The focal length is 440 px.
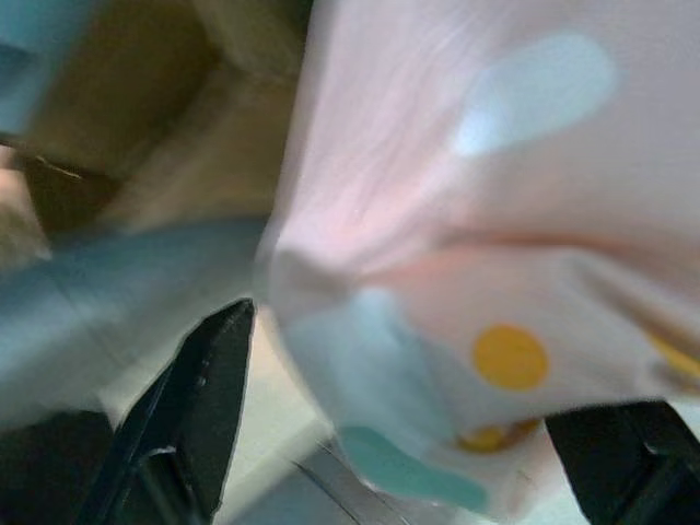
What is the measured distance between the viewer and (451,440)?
0.082 m

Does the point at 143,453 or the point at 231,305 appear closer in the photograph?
the point at 143,453

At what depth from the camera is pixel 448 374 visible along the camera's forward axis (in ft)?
0.262

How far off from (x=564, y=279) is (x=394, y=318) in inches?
1.31

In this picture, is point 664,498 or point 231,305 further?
point 231,305

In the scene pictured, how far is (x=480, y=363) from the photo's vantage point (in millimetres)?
75

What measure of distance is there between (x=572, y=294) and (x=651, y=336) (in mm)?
13

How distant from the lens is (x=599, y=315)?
0.230 ft

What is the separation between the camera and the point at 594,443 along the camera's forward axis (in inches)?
3.00

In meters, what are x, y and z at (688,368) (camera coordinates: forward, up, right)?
(0.068, -0.018, 0.053)

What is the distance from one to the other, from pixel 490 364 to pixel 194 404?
0.051 m

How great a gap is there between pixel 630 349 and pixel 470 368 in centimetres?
2.5

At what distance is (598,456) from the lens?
0.252 ft

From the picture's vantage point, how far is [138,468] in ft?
0.209

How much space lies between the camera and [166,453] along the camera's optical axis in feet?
0.218

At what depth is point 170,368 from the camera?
0.276 ft

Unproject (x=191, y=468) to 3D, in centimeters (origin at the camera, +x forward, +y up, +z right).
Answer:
(7.4, -3.6, -2.7)

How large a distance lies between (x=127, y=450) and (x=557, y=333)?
2.73 inches

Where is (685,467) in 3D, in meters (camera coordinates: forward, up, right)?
(0.065, -0.031, 0.050)
